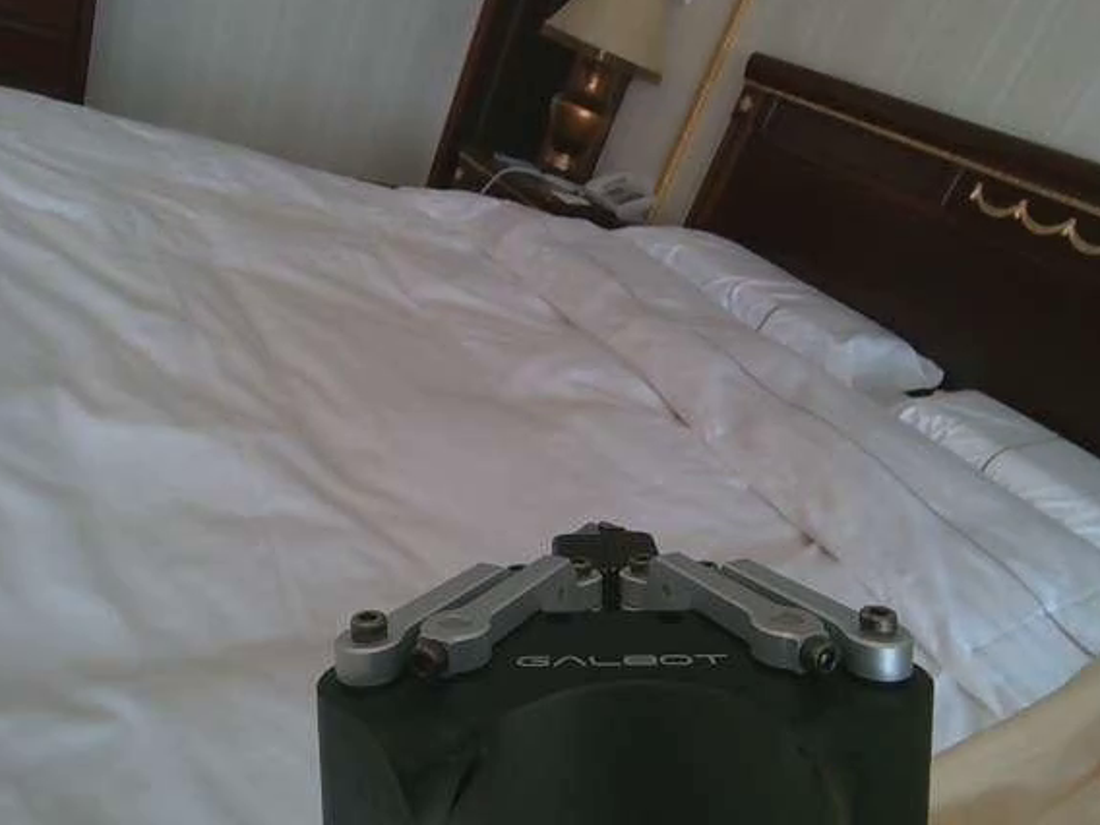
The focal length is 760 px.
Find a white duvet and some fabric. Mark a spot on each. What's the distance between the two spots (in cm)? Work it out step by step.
White duvet: pixel (254, 394), depth ≈ 71.5 cm
Fabric: pixel (775, 303), depth ≈ 179.5 cm
Offset in the image plane ≈ 82.0 cm
Depth offset = 179.5 − 71.5 = 108.0 cm
Straight-line distance = √(offset in the image plane² + depth offset²) = √(82.0² + 108.0²) = 135.6 cm
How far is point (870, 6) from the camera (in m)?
2.051
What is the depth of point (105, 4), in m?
2.790
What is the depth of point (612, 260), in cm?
159.8
